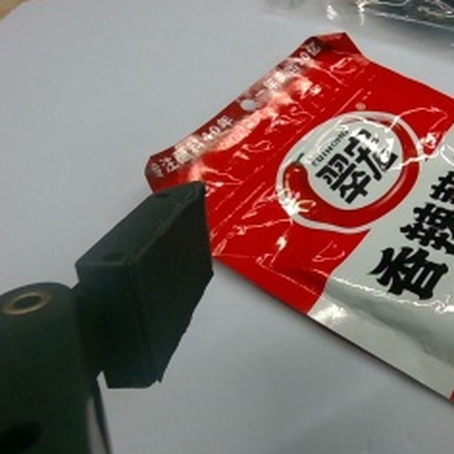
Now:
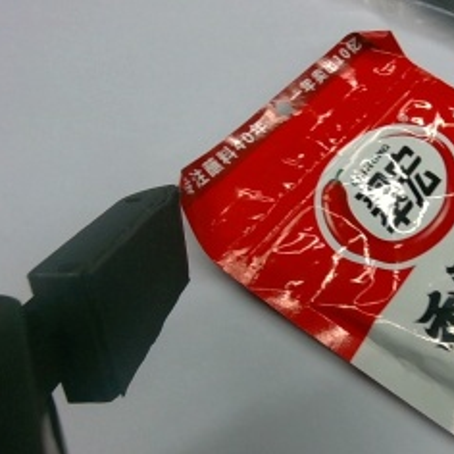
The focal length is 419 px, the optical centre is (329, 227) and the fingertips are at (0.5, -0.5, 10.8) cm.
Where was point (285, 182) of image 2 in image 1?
[249, 166]
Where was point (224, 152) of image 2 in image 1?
[192, 143]
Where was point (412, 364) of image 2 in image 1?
[366, 312]
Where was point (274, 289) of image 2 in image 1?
[239, 255]
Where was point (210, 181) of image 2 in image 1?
[179, 167]
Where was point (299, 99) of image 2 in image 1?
[262, 95]
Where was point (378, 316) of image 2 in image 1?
[332, 272]
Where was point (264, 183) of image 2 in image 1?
[230, 167]
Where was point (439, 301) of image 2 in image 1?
[392, 255]
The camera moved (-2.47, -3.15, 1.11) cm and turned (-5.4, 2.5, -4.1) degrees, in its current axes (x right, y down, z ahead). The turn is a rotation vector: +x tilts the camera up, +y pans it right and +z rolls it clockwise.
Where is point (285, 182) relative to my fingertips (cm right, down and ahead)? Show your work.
In image 1: (249, 166)
Lens distortion: small
Without the rotation = (249, 166) rotated by (5.4, -2.5, 4.1) degrees = (234, 118)
Parallax in y = 118 − 182 = -64 px
Pixels from centre = 118 − 227 = -109 px
Depth = (focal length × move down − pixels from centre × move ahead) / parallax = (419 × (-3.15) − (-109) × 1.11) / (-64) = (-1319.85 − (-120.99)) / (-64) = -1198.86 / (-64) = 18.7 cm
Right of the camera = (x − centre x) × depth / focal length = (285 − 329) × 18.7 / 419 = -2.0 cm
Down from the camera = (y − centre y) × depth / focal length = (182 − 227) × 18.7 / 419 = -2.0 cm
From the fingertips = (right, down, depth) − fingertips = (-2.0, -2.0, 18.7) − (0.5, -0.5, 10.8) = (-2.5, -1.5, 7.9) cm
Is that point where the fingertips would close? no
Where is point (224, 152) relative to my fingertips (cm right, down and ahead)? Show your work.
In image 1: (192, 143)
Lens distortion: small
Without the rotation = (192, 143) rotated by (5.4, -2.5, 4.1) degrees = (176, 89)
Parallax in y = 89 − 152 = -63 px
Pixels from centre = 89 − 227 = -138 px
Depth = (focal length × move down − pixels from centre × move ahead) / parallax = (419 × (-3.15) − (-138) × 1.11) / (-63) = (-1319.85 − (-153.18)) / (-63) = -1166.67 / (-63) = 18.5 cm
Right of the camera = (x − centre x) × depth / focal length = (224 − 329) × 18.5 / 419 = -4.6 cm
Down from the camera = (y − centre y) × depth / focal length = (152 − 227) × 18.5 / 419 = -3.3 cm
From the fingertips = (right, down, depth) − fingertips = (-4.6, -3.3, 18.5) − (0.5, -0.5, 10.8) = (-5.1, -2.8, 7.7) cm
Is that point where the fingertips would close? no
